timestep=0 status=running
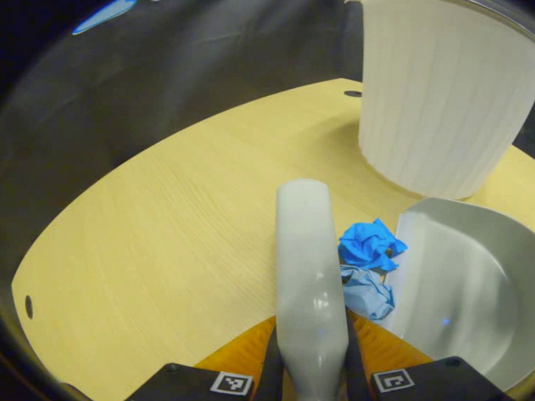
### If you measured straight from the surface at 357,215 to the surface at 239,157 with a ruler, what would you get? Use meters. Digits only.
0.197

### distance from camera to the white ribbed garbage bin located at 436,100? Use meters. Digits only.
0.137

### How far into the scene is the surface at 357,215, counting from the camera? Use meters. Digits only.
0.231

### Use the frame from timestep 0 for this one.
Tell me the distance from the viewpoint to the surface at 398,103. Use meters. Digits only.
0.175

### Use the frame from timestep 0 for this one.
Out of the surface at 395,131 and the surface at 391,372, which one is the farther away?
surface at 395,131

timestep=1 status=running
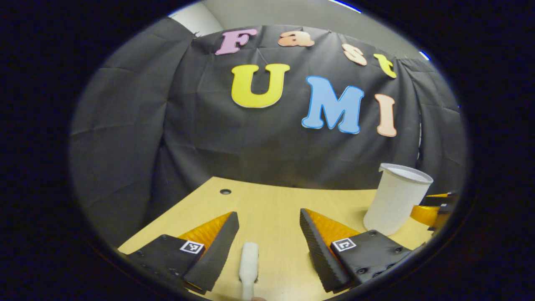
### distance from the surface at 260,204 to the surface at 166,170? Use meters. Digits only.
0.639

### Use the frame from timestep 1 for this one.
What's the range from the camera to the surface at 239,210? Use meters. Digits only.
0.435

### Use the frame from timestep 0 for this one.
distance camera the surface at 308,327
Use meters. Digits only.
0.095

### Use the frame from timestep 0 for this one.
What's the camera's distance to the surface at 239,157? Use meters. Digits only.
0.334

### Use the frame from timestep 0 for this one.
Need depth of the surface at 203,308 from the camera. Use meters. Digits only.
0.182

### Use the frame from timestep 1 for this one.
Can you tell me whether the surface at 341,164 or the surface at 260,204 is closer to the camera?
surface at 260,204

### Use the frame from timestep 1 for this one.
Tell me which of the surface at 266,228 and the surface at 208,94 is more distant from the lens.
surface at 208,94

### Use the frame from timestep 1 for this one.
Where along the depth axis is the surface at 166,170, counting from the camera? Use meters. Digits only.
0.662

